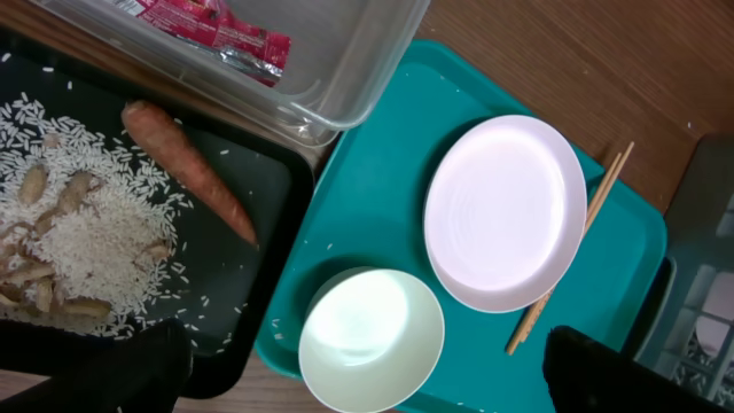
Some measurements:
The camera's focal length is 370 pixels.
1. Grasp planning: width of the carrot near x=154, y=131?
0.022 m.
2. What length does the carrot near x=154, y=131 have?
0.116 m.
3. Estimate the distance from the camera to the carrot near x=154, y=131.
0.239 m.
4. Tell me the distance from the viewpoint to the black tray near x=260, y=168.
0.285 m.
